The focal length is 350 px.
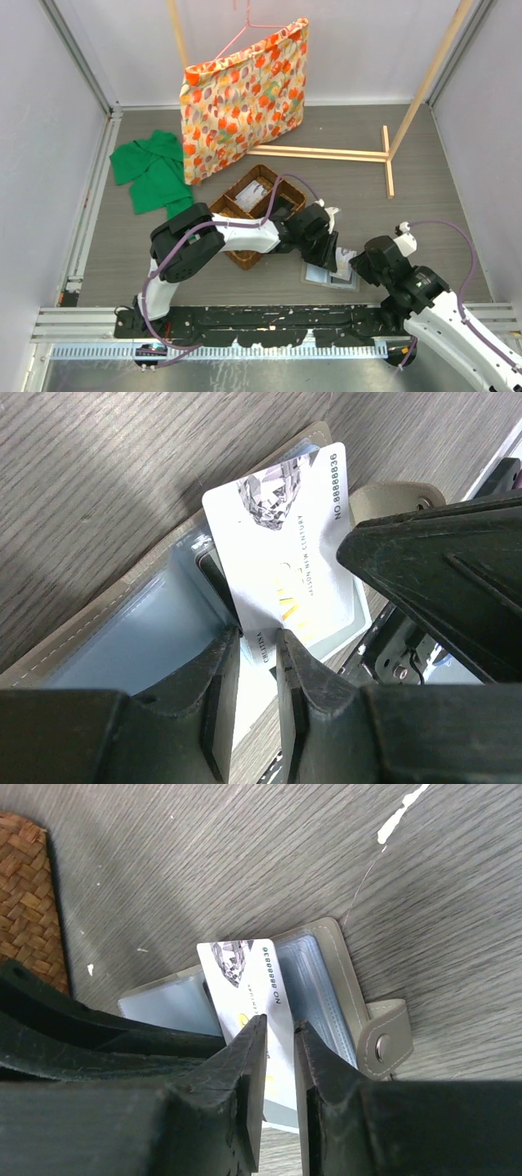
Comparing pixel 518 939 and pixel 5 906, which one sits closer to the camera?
pixel 518 939

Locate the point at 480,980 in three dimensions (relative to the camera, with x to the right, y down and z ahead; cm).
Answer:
(8.1, 0.0, 12.4)

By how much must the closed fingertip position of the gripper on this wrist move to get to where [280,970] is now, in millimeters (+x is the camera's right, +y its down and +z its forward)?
(1, -24, 6)

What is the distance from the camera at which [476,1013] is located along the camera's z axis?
0.128m

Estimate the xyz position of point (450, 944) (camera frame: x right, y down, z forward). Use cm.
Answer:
(7.1, -1.3, 12.6)

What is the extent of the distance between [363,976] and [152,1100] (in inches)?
5.03

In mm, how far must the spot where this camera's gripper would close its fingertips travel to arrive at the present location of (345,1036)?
29

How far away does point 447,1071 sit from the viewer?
14.1cm

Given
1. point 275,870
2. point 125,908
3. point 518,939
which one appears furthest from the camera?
point 125,908

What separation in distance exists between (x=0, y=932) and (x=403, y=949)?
0.787 ft

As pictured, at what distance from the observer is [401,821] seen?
4.85 inches

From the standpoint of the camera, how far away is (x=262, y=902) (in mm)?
166

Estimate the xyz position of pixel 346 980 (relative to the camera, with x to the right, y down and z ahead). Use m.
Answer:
(0.037, 0.001, 0.148)

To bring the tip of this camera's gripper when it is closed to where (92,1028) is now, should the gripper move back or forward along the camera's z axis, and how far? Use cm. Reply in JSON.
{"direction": "forward", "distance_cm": 2.3}

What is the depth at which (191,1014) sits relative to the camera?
0.200 meters

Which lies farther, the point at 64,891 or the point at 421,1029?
the point at 64,891

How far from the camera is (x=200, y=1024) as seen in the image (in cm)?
19.9

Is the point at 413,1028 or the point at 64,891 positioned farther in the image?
the point at 64,891

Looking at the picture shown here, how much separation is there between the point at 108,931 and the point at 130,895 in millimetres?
38

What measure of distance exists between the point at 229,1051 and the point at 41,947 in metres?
0.212

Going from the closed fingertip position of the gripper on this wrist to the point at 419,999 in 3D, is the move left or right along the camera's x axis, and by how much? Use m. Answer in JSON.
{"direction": "right", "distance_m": 0.057}

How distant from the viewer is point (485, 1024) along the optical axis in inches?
5.03

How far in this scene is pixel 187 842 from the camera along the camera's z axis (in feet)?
0.590

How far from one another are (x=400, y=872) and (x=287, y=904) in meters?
0.051

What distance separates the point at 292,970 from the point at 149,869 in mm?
106

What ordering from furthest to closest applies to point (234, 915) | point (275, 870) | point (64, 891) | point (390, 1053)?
point (64, 891)
point (234, 915)
point (275, 870)
point (390, 1053)

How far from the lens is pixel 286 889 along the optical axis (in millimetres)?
158
